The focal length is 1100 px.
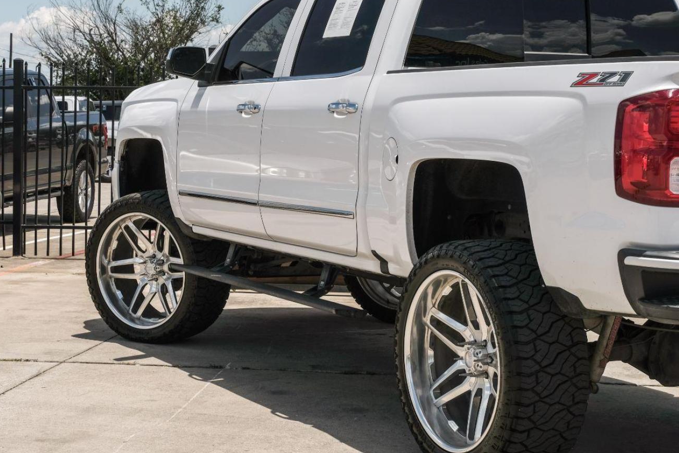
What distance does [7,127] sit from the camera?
46.5 feet

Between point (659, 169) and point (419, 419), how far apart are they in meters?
1.53

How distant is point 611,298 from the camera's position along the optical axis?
3.74 m

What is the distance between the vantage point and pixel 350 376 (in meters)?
6.30

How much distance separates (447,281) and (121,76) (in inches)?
1494

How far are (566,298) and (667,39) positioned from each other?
7.31 feet

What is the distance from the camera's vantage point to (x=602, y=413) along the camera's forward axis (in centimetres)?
558

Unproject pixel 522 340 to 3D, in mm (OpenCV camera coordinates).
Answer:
(666, 414, 4008)

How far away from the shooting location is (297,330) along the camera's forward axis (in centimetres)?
778

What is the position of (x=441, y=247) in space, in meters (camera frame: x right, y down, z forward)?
(0.41, 0.09, 4.41)

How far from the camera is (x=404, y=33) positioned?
16.5ft

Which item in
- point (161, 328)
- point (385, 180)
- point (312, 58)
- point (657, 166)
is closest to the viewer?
point (657, 166)

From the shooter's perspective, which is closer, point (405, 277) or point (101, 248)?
point (405, 277)

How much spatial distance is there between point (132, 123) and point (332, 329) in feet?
6.75

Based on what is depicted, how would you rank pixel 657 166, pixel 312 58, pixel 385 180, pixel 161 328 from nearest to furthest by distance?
1. pixel 657 166
2. pixel 385 180
3. pixel 312 58
4. pixel 161 328

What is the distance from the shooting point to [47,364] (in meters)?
6.36

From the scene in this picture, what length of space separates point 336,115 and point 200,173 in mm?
1496

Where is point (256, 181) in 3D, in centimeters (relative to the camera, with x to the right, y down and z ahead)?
(-44, -24, 583)

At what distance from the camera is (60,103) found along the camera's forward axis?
1913cm

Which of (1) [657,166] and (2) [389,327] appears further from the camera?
(2) [389,327]

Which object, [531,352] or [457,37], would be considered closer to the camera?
[531,352]

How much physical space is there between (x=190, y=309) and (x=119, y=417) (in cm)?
163

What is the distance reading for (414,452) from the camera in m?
4.78
